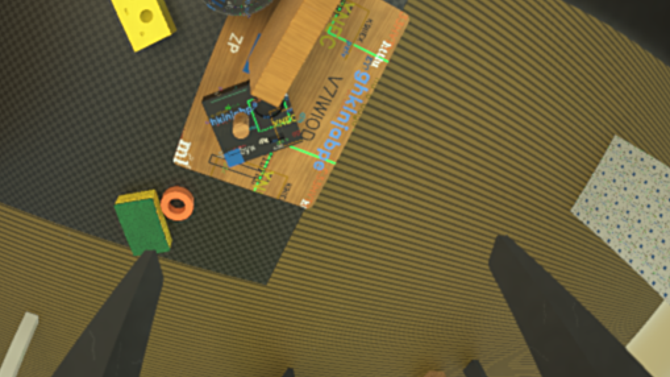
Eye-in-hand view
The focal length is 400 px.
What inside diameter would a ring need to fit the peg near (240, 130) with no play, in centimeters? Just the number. 2.3
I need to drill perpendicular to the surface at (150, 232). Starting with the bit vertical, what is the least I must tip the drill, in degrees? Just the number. 0
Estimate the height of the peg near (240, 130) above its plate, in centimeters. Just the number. 5.1
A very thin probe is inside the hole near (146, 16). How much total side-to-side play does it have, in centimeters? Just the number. 2.0
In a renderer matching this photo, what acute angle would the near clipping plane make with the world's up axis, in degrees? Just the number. 59
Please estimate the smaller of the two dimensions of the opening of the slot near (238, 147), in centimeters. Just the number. 1.6
